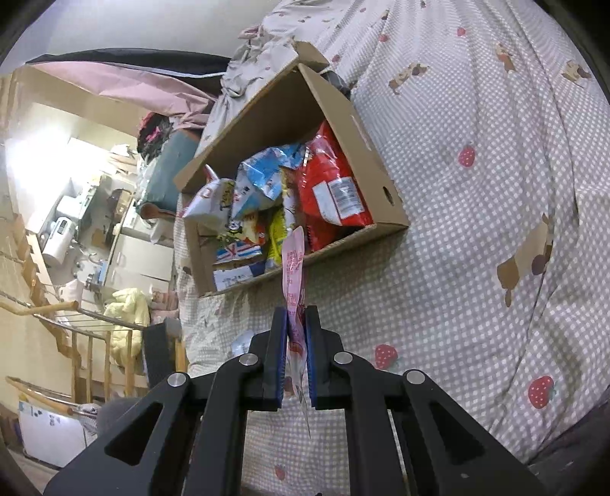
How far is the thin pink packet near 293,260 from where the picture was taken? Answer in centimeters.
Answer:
12.5 cm
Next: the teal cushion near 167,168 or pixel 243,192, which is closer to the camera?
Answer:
Pixel 243,192
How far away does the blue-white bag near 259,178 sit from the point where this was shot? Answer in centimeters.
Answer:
25.1 cm
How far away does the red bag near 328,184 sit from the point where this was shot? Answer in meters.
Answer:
0.187 m
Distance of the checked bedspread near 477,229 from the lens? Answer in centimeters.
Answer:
15.2 cm
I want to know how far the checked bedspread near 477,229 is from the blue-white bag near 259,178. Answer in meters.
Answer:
0.224 m
